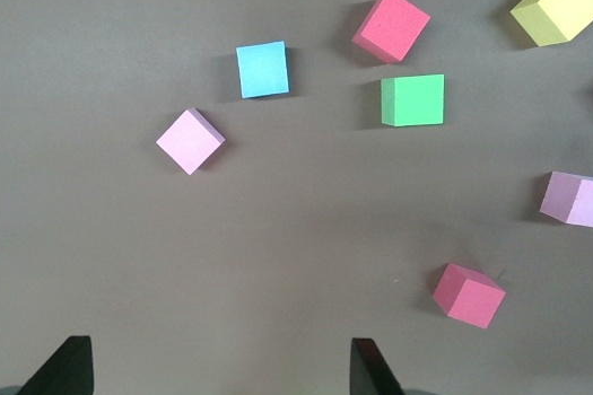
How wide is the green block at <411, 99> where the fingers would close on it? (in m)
0.07 meters.
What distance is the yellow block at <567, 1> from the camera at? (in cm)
51 centimeters.
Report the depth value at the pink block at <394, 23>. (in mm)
521 millimeters.
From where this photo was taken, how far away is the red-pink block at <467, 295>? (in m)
0.60 meters.
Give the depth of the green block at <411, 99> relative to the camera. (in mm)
539 millimeters.
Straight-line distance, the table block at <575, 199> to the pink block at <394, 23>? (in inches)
13 inches.
